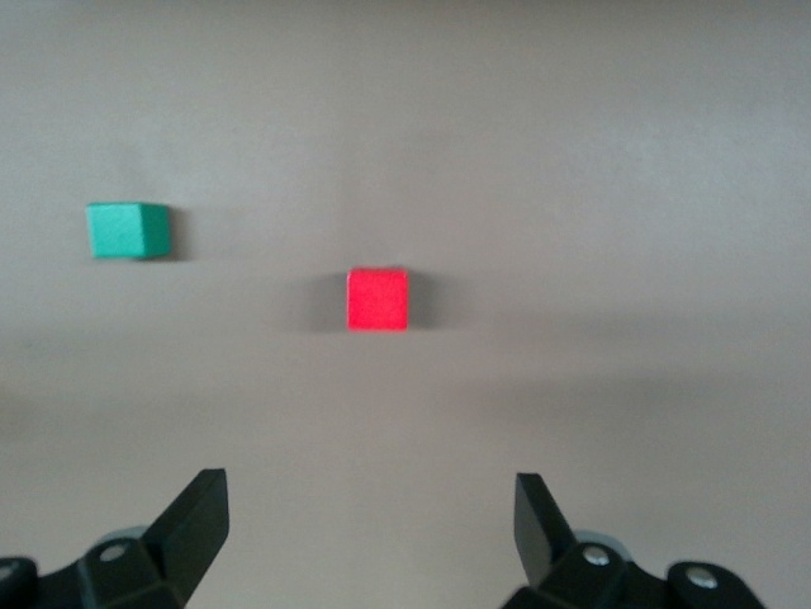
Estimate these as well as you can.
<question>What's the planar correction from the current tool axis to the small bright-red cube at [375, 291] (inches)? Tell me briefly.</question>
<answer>The gripper should go 0.6 in left and 1.6 in up.</answer>
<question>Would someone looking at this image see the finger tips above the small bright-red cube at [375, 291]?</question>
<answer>No.</answer>
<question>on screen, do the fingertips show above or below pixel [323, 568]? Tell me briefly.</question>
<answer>In the photo, the fingertips are above pixel [323, 568].</answer>
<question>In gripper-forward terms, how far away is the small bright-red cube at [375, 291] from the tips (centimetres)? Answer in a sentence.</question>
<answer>The approach depth from the fingertips to the small bright-red cube at [375, 291] is about 28.5 cm.</answer>
